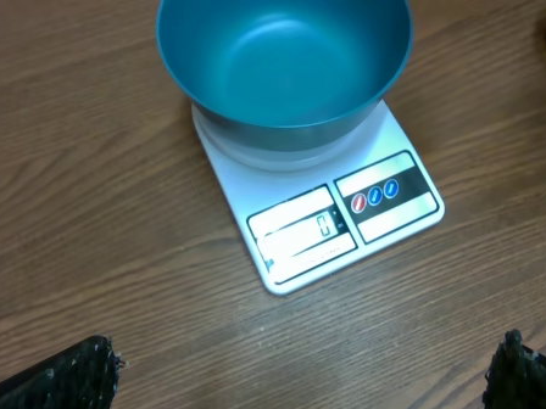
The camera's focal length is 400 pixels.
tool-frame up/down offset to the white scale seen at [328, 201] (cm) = down: 4.8
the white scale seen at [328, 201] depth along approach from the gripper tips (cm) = 20.6
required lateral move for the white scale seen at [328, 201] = right
